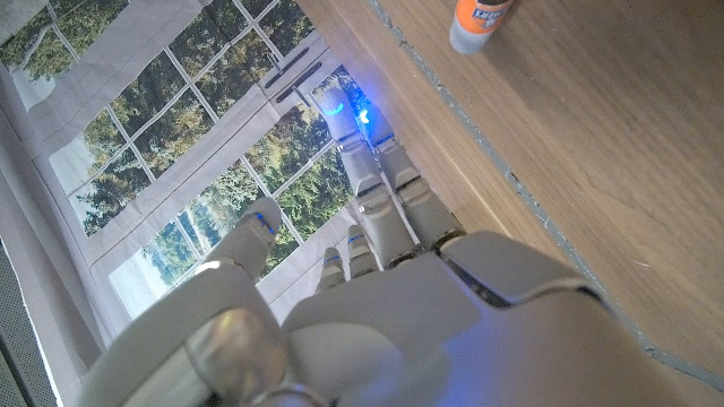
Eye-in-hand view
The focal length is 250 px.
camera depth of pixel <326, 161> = 21.1 inches.
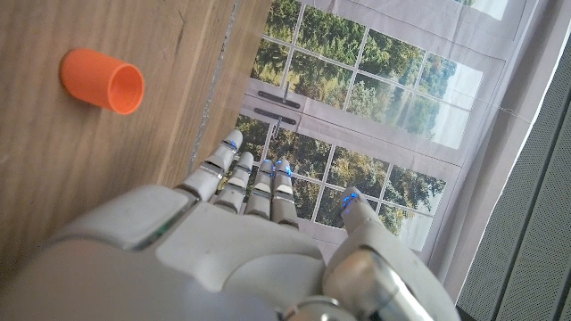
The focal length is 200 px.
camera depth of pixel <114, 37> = 4.9 inches.
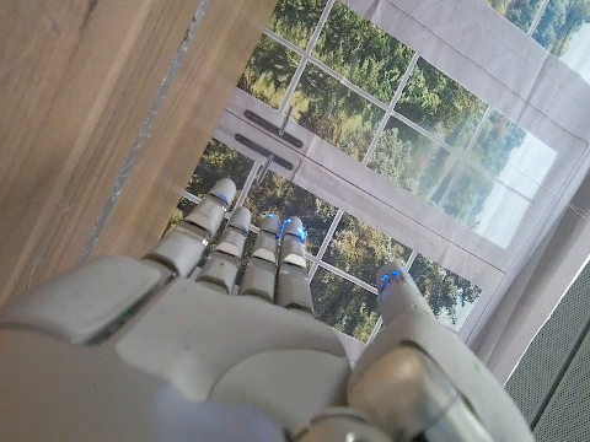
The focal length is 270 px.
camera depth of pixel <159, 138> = 12.5 inches.
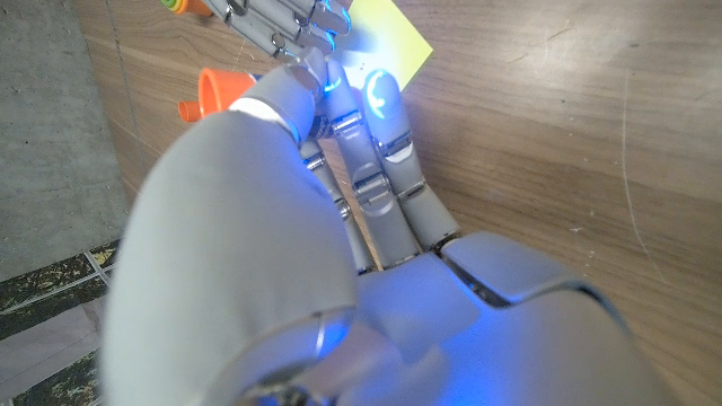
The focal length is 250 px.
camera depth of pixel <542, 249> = 6.8 inches.
